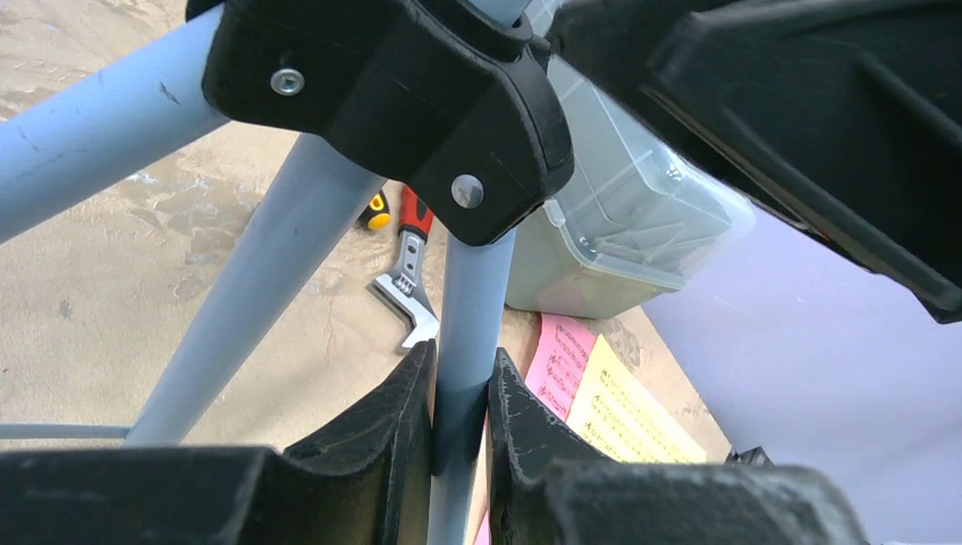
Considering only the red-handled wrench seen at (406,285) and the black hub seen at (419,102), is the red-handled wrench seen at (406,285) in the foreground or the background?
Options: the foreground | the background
the background
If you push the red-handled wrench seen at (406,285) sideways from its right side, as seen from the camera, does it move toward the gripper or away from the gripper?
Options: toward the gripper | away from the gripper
away from the gripper
